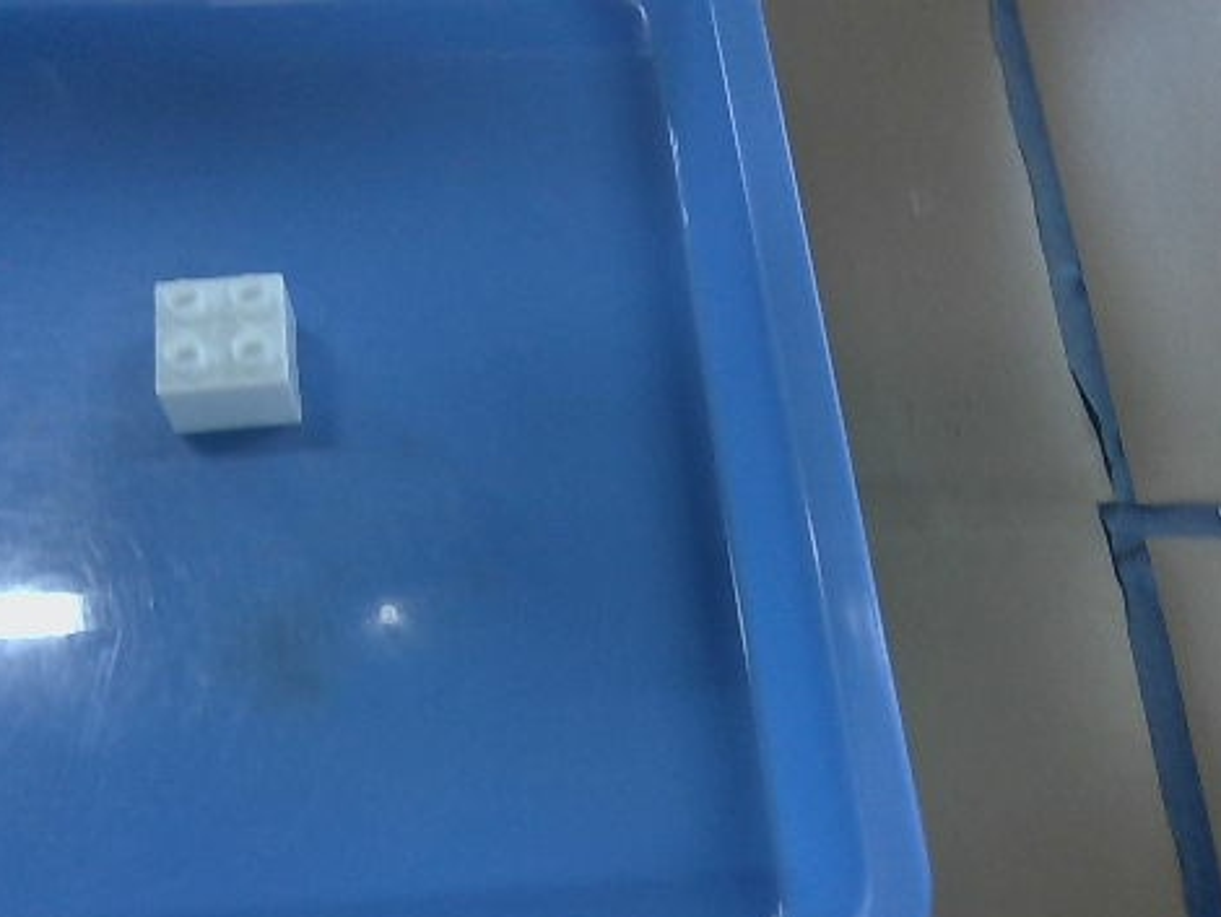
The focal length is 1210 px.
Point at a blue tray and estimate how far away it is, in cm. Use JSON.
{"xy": [172, 765], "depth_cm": 27.5}
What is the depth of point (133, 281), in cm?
32.4
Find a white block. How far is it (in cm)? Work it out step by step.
Position in the image: (224, 331)
Opposite edges: (220, 278), (230, 429)
Span in pixels = √((230 - 220)² + (429 - 278)²) = 151 px
Real span ≈ 3.7 cm
Depth = focal length × real span / span in pixels = 1210 × 3.7 / 151 = 29.6 cm
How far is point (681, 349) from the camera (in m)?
0.324
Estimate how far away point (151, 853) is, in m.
0.267
